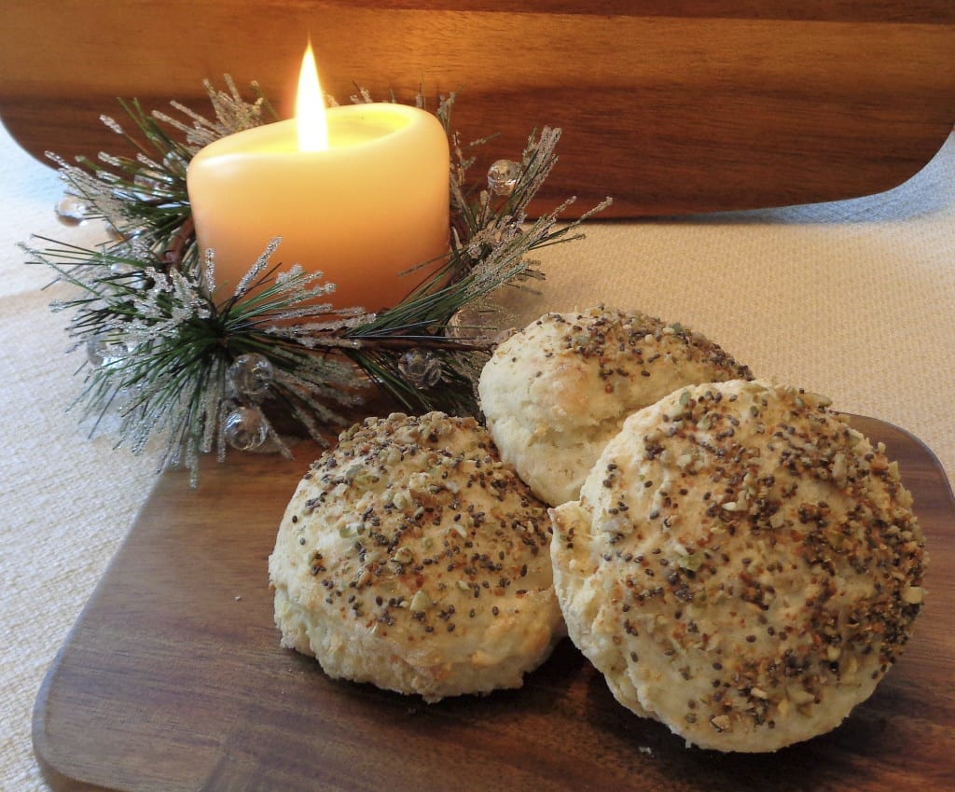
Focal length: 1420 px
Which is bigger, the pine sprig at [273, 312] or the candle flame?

The pine sprig

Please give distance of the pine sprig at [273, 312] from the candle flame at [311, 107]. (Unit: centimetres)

6.4 cm

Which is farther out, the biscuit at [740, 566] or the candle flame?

The candle flame

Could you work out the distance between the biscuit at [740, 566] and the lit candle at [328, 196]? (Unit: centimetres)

17.0 cm

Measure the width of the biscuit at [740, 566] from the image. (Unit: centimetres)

7.7 cm

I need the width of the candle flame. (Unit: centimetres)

0.8 cm

